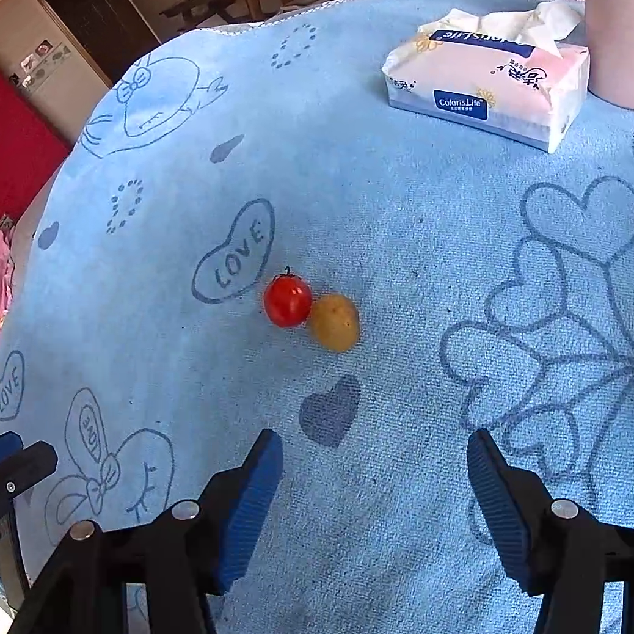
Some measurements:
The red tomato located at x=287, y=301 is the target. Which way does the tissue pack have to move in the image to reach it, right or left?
left
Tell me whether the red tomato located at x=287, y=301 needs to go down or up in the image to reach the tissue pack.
up
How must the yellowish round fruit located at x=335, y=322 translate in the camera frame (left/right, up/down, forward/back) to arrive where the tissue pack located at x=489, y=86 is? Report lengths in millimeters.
right: 86, up: 140 and back: 0
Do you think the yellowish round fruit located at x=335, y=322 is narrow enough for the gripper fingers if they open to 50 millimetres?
Yes.
